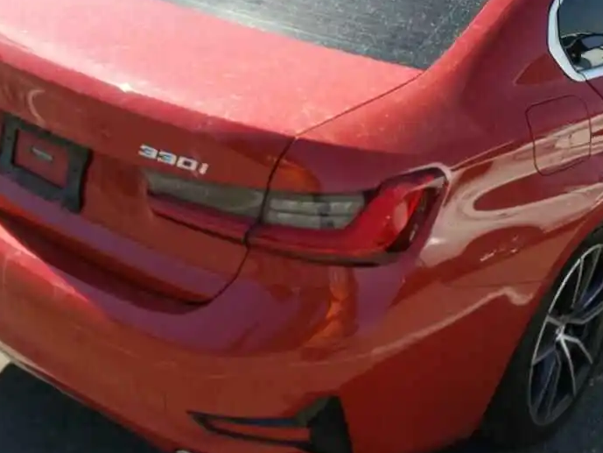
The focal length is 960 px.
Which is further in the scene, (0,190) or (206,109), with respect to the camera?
(0,190)

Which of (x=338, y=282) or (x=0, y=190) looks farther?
(x=0, y=190)

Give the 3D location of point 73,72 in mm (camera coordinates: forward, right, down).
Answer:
(2205, -511, -349)

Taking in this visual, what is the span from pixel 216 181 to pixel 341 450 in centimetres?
67

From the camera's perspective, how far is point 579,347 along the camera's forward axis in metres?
2.91

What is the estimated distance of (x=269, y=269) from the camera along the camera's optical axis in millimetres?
2018

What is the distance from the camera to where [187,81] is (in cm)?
215

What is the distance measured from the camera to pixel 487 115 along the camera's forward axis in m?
2.23

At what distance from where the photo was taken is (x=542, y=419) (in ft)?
9.16

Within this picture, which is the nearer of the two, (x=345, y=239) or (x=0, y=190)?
(x=345, y=239)

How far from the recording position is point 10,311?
236 cm

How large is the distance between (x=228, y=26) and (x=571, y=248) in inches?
42.3

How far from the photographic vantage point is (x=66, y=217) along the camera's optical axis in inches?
90.0

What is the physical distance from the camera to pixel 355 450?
2195mm

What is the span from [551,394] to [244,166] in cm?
135

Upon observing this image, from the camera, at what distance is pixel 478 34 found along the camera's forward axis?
2332mm

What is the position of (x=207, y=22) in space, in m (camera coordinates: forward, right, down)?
(2.47, -0.24, -0.52)

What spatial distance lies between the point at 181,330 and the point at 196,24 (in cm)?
83

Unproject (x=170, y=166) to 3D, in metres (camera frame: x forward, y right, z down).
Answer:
(2.06, -0.28, -0.13)

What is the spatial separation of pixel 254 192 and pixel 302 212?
109 mm

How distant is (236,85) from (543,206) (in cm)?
84
